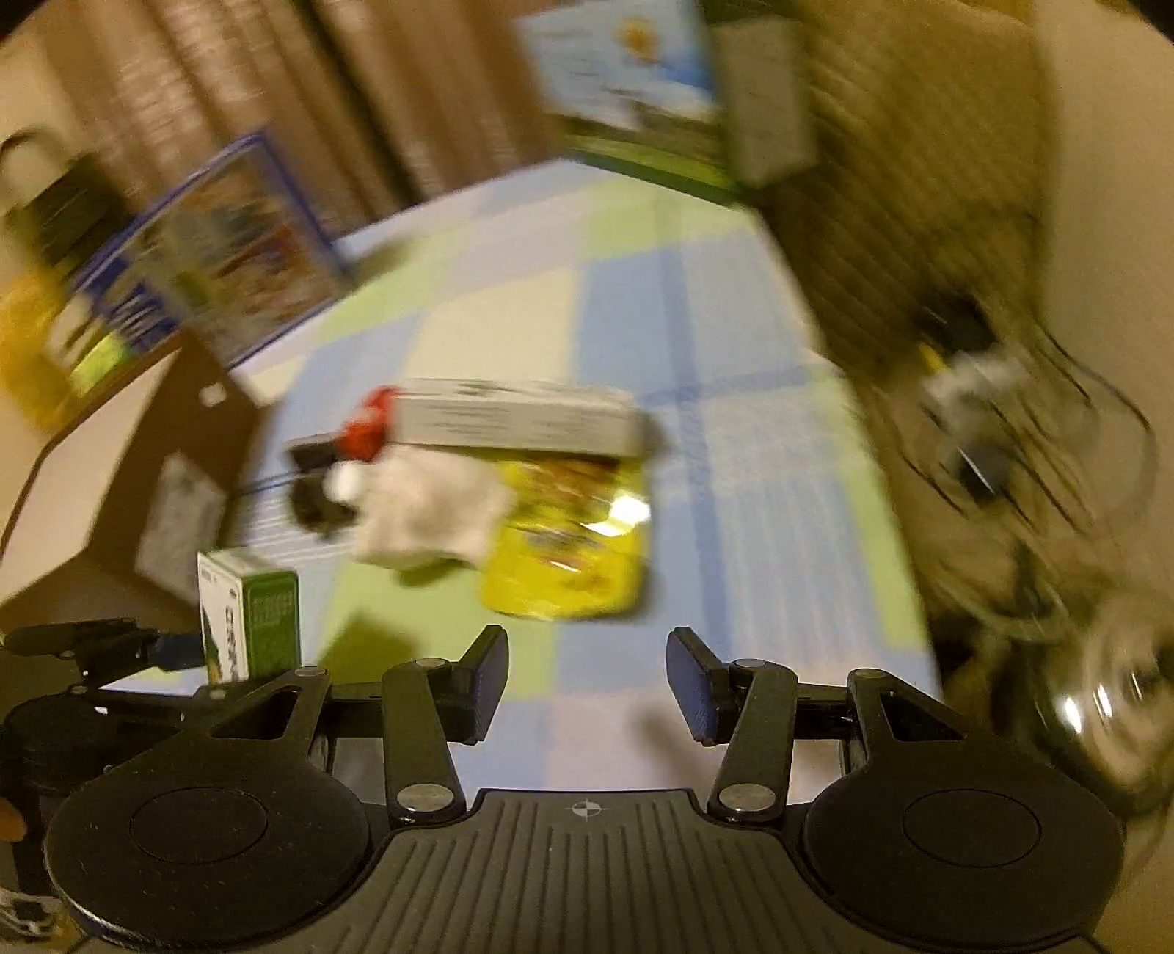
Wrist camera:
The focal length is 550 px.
required jaw opening for the yellow snack packet near <572, 544> - 0.076 metres
